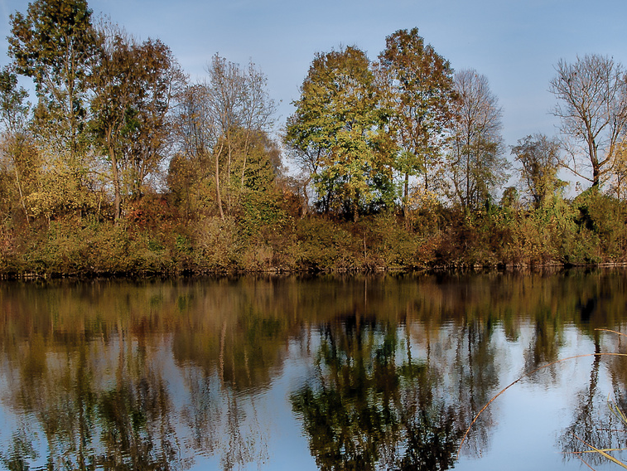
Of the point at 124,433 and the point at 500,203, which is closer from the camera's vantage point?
the point at 124,433

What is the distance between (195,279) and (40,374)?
73.7ft

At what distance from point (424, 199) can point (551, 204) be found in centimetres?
620

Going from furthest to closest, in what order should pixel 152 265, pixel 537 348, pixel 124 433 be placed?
pixel 152 265
pixel 537 348
pixel 124 433

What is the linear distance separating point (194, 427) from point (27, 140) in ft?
104

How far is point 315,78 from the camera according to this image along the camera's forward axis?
38540mm

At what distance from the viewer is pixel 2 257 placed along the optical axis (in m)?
34.0

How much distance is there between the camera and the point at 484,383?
10.1 metres

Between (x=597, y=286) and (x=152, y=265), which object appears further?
(x=152, y=265)

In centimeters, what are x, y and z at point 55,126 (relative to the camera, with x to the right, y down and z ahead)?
(-1185, -492, 3633)

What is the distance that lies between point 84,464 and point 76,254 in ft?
95.3

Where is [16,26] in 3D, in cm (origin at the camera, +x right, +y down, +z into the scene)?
(-1368, -957, 3708)

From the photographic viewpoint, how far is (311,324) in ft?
55.0

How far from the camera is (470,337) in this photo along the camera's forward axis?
14382 millimetres

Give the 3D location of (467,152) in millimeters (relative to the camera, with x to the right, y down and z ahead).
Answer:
(7988, -4188, 39632)

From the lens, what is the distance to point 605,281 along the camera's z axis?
27798mm

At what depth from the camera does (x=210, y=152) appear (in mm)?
36678

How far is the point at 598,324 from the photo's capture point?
601 inches

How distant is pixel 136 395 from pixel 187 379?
113cm

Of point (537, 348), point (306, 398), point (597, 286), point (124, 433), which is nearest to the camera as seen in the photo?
point (124, 433)

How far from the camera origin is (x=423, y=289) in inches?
1029

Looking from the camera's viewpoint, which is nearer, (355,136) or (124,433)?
(124,433)

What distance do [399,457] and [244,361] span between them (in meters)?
5.74
